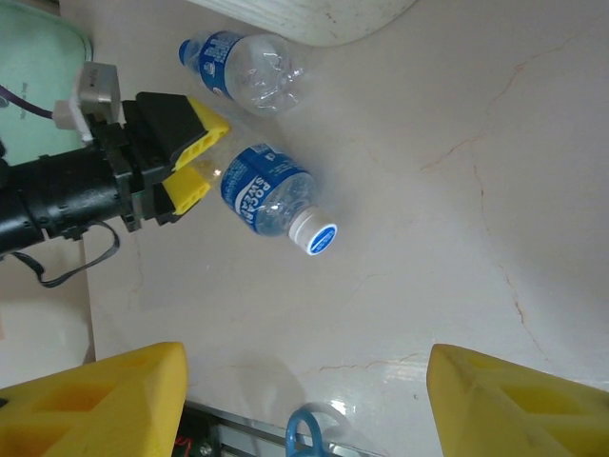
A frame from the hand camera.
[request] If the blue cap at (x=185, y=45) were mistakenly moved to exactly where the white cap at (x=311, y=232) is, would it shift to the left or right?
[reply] right
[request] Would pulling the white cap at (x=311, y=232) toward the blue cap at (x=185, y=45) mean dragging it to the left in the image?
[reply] yes
